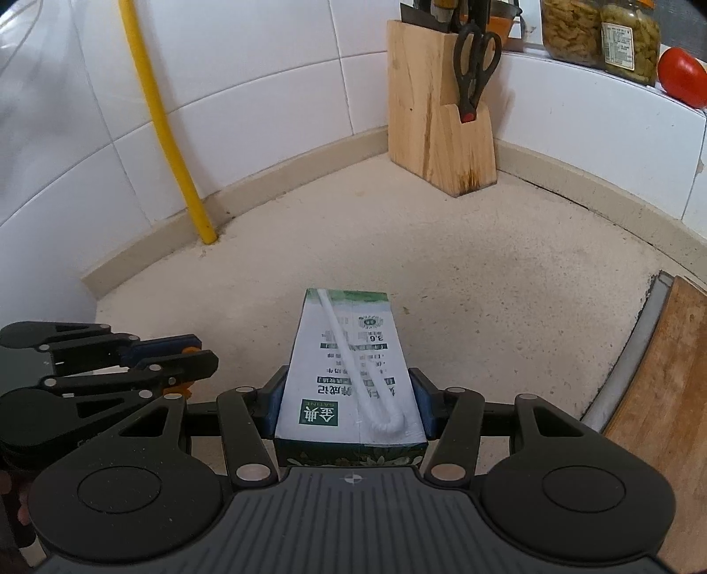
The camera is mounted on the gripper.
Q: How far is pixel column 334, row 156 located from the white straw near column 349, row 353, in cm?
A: roughly 40.3 cm
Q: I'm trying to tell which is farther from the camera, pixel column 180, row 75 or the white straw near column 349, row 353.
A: pixel column 180, row 75
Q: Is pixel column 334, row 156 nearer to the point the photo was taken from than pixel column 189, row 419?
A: no
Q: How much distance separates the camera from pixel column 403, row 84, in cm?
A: roughly 33.7 cm
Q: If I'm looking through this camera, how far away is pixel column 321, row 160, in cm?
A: roughly 44.9 cm
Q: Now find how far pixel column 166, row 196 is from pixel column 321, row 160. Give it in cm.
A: roughly 22.4 cm
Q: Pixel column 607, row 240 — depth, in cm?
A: roughly 27.0 cm
